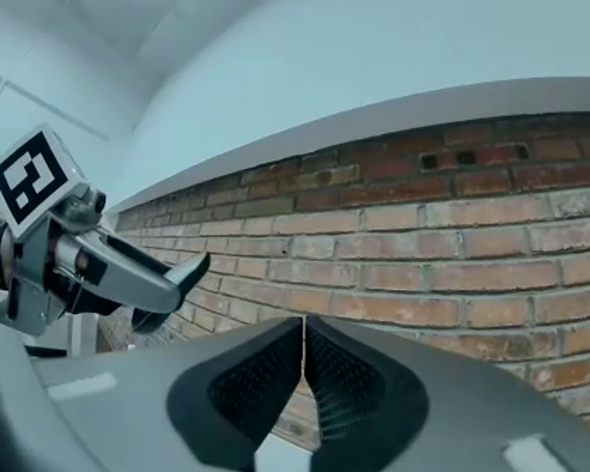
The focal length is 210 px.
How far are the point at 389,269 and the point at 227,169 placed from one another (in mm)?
554

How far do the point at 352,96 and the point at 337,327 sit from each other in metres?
0.407

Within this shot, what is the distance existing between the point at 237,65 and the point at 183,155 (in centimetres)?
44.3

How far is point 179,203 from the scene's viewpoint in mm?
930

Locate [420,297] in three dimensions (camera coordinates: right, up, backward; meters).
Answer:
(0.218, -0.113, -0.336)

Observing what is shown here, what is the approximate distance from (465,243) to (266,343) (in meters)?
0.383

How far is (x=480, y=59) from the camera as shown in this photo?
21.5 centimetres

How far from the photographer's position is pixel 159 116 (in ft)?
4.026

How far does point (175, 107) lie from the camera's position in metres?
1.045

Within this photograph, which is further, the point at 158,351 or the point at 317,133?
the point at 317,133

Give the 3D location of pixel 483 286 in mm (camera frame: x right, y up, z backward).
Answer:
(311, -91, -278)

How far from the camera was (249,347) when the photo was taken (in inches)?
3.21

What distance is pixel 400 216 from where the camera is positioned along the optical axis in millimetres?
389

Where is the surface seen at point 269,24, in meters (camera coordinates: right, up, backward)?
(-0.130, 0.952, -0.703)

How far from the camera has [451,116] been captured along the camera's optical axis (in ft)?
0.998

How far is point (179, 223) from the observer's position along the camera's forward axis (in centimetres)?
87.9

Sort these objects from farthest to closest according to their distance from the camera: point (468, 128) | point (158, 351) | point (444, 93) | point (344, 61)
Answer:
point (344, 61) → point (468, 128) → point (444, 93) → point (158, 351)

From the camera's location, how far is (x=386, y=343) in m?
0.082

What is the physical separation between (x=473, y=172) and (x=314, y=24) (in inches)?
26.21

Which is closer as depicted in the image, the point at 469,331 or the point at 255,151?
the point at 469,331

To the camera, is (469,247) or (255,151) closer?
(469,247)

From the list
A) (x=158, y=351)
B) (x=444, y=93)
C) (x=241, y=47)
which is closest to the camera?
(x=158, y=351)

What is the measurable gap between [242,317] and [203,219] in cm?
41.5
